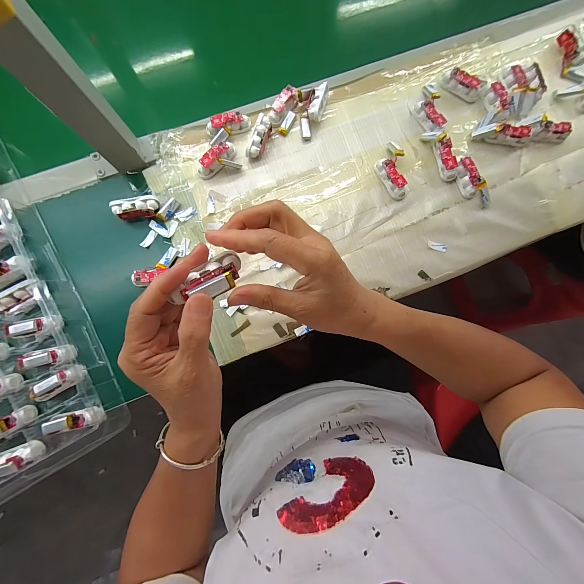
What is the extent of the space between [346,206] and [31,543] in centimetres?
161.3

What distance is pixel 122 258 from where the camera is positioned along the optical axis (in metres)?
0.386

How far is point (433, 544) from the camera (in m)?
0.176

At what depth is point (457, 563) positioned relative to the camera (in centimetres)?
16.4

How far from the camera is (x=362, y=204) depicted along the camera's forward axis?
1.203 ft

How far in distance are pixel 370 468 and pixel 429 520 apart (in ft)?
0.215

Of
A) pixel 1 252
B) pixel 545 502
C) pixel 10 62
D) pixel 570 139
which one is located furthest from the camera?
pixel 570 139

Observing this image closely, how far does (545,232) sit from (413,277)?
0.203 m

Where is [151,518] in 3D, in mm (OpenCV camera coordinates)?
(-132, 213, 244)

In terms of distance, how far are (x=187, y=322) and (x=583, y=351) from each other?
1.616 metres

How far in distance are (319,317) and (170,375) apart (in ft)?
0.393

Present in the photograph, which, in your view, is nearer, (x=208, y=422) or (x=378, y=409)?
(x=208, y=422)

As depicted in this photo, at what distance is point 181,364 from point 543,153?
55.3 cm

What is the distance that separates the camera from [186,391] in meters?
0.189

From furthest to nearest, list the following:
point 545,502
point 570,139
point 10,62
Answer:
point 570,139
point 10,62
point 545,502

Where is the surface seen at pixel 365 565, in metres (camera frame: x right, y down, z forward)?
(0.051, 0.191, 0.180)

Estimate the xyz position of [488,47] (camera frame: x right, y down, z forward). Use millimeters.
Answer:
(309, -385, 407)

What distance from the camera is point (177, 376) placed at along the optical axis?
0.611ft

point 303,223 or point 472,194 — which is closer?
point 303,223

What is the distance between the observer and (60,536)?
101.7 cm

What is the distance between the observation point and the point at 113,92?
1.912ft

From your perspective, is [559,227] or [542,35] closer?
[559,227]

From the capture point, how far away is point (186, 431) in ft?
0.714
